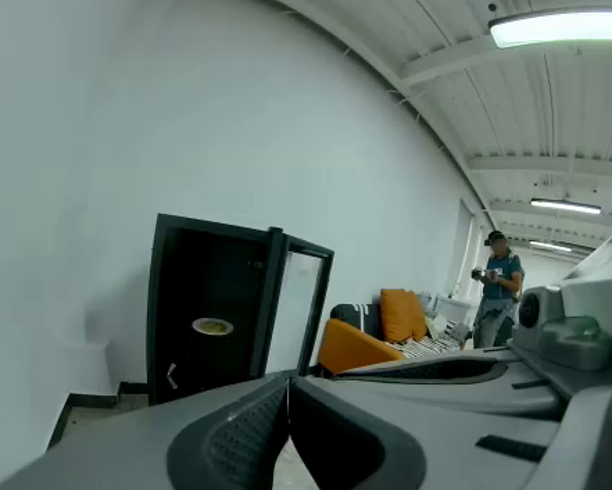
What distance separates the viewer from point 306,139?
1386mm

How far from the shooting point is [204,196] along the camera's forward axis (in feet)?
3.37

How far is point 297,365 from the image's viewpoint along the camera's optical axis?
0.84m

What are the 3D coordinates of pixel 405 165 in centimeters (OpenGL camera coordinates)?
(104.9, 85.0, -210.5)

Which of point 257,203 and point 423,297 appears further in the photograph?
point 423,297

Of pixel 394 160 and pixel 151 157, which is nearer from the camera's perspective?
pixel 151 157

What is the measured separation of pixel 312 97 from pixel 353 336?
69.26 inches

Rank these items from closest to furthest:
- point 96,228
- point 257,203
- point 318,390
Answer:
point 318,390 < point 96,228 < point 257,203

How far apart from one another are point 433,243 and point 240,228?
2724 millimetres

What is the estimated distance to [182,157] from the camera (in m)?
0.95

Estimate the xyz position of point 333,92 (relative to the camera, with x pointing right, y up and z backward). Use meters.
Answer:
(0.231, 1.216, -1.521)

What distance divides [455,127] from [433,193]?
1069mm

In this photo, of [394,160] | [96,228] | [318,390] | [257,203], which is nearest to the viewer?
[318,390]

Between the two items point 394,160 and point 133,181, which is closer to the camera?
point 133,181

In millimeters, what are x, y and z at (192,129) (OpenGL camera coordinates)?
(-575, 621, -960)

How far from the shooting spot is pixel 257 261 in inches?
25.41

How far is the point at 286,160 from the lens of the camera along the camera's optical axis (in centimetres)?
130.3

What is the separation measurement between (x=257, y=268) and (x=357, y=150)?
4.770 feet

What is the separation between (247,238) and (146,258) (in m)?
0.67

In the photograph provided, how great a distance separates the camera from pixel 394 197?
2.00 meters

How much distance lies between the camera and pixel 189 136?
3.138ft

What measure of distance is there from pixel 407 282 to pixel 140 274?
241.5 centimetres

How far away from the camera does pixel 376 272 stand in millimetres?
1882
